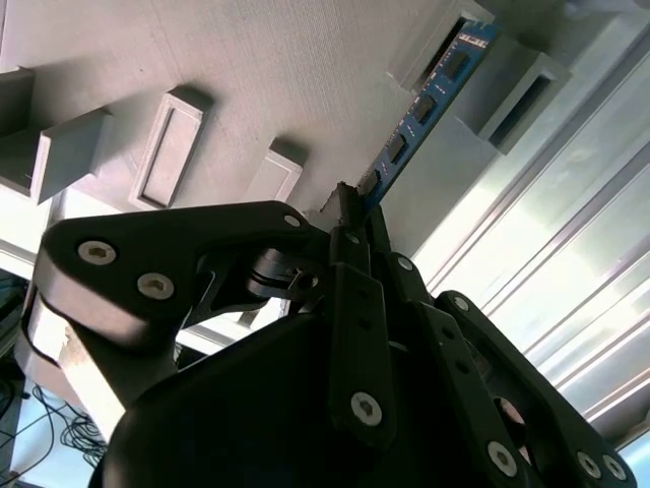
depth to the point at 168,329: 7 centimeters.
the point at 396,236 z-depth: 21 centimeters.
3D distance between the point at 143,319 and the point at 382,120: 14 centimeters.
distance from camera to the point at 382,120: 18 centimeters.
the point at 143,319 z-depth: 7 centimeters.
camera-to-point at 222,140 distance: 18 centimeters.
